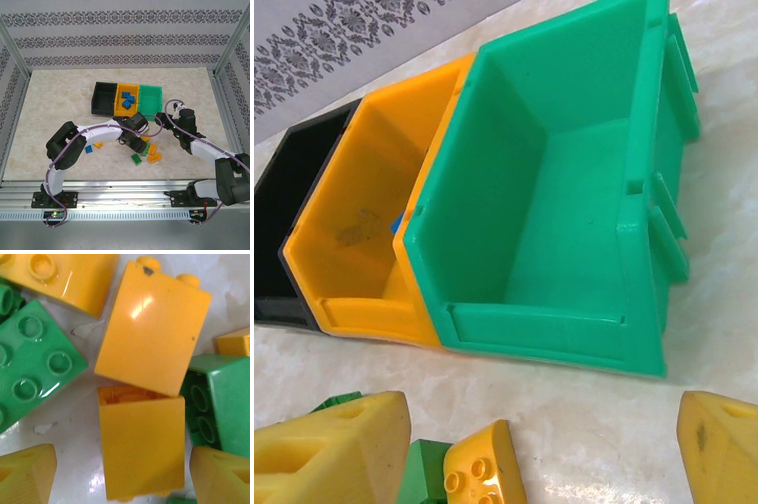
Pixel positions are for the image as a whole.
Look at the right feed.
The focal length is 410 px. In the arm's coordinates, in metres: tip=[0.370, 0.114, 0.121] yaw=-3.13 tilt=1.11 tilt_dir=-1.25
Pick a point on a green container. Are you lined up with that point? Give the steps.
Green container: pixel (552, 201)
Spot straight below the gripper: (679, 461)
Offset right in the image ≈ -0.053 m
Offset up in the image ≈ 0.159 m
Image right, in the arm's axes = (cos(yaw), sin(yaw)) = (cos(-3.13), sin(-3.13)) = (-1.000, -0.012)
Image up, in the arm's axes = (-sin(yaw), cos(yaw)) = (0.012, -1.000)
Move = offset right × image right + offset up × image up = -0.053 × (-1.000, -0.012) + 0.159 × (0.012, -1.000) = (0.055, -0.158) m
New position = tip + move = (0.370, 0.114) + (0.055, -0.158) = (0.425, -0.044) m
Length of the move = √(0.055² + (-0.158)²) = 0.167 m
Lined up (within 0.02 m)? 0.167 ≥ 0.02, so no
